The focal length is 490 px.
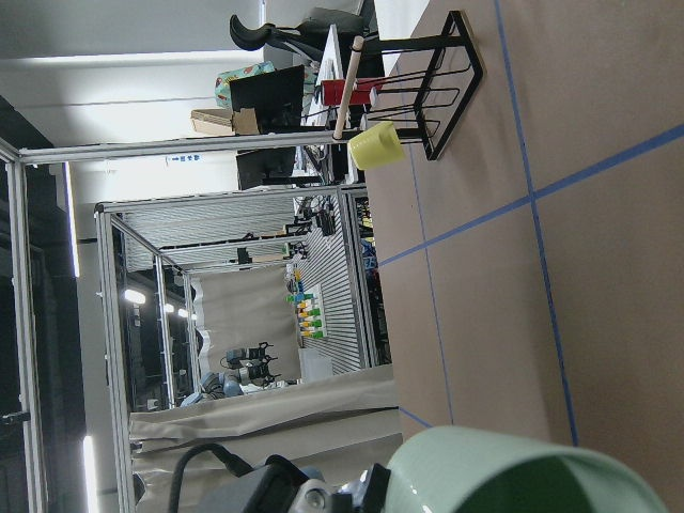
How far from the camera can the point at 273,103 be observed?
7.196 feet

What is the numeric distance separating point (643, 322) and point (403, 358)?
846 millimetres

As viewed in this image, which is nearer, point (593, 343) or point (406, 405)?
point (593, 343)

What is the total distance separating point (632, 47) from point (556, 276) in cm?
26.4

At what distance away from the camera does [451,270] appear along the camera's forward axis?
35.63 inches

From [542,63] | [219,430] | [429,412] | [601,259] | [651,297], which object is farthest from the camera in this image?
[219,430]

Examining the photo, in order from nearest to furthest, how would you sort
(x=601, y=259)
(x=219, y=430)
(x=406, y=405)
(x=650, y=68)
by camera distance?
(x=650, y=68) < (x=601, y=259) < (x=406, y=405) < (x=219, y=430)

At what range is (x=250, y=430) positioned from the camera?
173.3 cm

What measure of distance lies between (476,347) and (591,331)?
30.6cm

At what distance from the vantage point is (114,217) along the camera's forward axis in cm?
213.2

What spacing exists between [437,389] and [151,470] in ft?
3.92

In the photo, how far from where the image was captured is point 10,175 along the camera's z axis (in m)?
1.24

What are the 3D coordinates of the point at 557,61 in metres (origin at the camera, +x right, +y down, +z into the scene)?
(0.240, -0.216, 0.549)

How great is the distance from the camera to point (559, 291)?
0.60m

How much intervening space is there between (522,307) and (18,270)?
1163 millimetres

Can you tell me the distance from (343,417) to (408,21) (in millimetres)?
1318

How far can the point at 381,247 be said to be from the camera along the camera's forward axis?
1.36 m

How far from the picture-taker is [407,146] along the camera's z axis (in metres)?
1.06

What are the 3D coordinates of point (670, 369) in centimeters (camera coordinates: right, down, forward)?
(29.9, 10.4, 44.7)

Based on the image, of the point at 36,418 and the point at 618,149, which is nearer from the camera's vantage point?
the point at 618,149

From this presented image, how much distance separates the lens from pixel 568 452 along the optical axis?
0.630ft

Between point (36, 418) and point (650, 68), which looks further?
point (36, 418)

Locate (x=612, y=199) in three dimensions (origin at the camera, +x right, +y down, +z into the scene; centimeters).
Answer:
(27.0, -5.5, 49.2)
